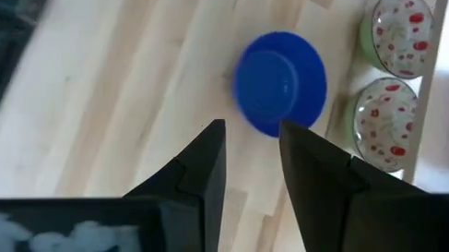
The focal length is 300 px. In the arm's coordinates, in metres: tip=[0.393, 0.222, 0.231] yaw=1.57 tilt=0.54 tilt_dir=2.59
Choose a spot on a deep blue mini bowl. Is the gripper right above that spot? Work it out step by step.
Deep blue mini bowl: at (280, 79)
Where the gripper would land: (176, 119)
Error right in the image ≈ 0.132 m
Error up in the image ≈ 0.050 m
Image right, in the arm's axes = (cos(yaw), sin(yaw)) = (cos(1.57), sin(1.57)) = (0.001, 1.000)
Image up, in the arm's axes = (-sin(yaw), cos(yaw)) = (-1.000, 0.001)
Move = error right · image right + error up · image up = 0.132 · (0.001, 1.000) + 0.050 · (-1.000, 0.001) = (-0.050, 0.132) m
New position = tip + move = (0.393, 0.222) + (-0.050, 0.132) = (0.343, 0.354) m
Length of the move = √((-0.050)² + 0.132²) = 0.141 m
Lined up (within 0.02 m)? 0.141 ≥ 0.02, so no
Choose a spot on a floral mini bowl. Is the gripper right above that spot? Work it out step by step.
Floral mini bowl: at (396, 26)
Where the gripper would land: (176, 119)
Error right in the image ≈ 0.317 m
Error up in the image ≈ 0.135 m
Image right, in the arm's axes = (cos(yaw), sin(yaw)) = (cos(1.57), sin(1.57)) = (0.001, 1.000)
Image up, in the arm's axes = (-sin(yaw), cos(yaw)) = (-1.000, 0.001)
Move = error right · image right + error up · image up = 0.317 · (0.001, 1.000) + 0.135 · (-1.000, 0.001) = (-0.135, 0.317) m
New position = tip + move = (0.393, 0.222) + (-0.135, 0.317) = (0.258, 0.539) m
Length of the move = √((-0.135)² + 0.317²) = 0.345 m
Lined up (within 0.02 m)? 0.345 ≥ 0.02, so no
